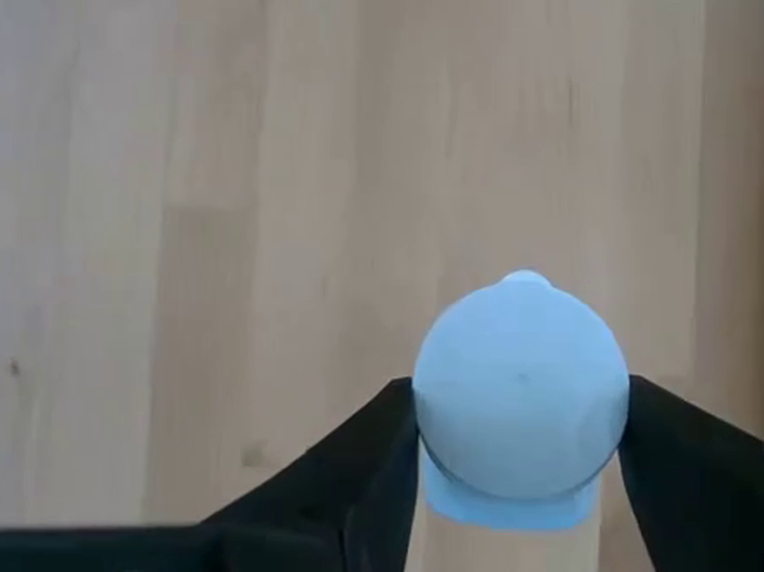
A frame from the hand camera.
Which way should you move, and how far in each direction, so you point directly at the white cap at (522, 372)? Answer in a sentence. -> The end effector points straight at the white cap at (522, 372) after shifting 0.0 inches to the right and 0.4 inches up.
